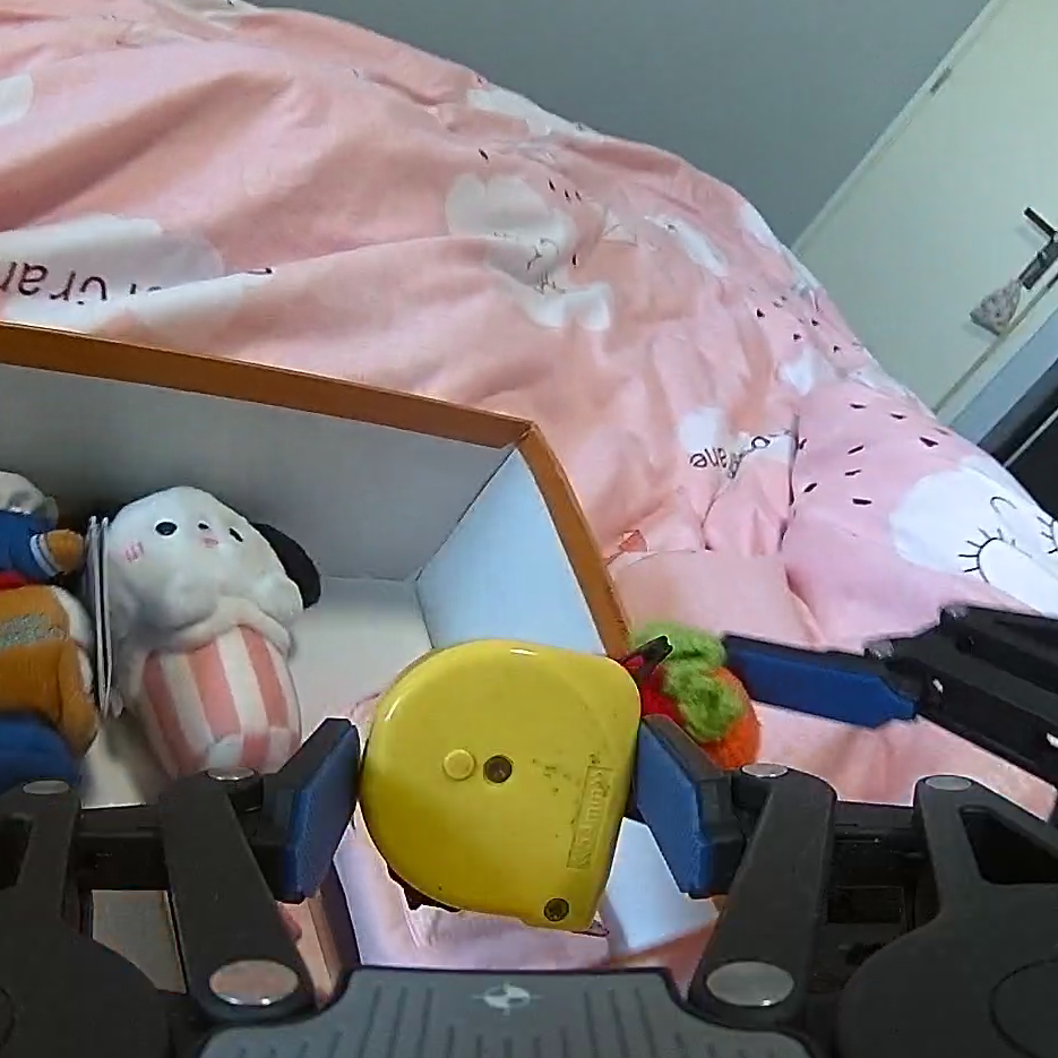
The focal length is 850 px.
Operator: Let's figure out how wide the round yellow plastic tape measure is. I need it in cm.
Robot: Around 4.5 centimetres.
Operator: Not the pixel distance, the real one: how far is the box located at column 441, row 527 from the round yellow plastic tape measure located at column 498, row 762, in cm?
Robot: Around 26.1 centimetres.
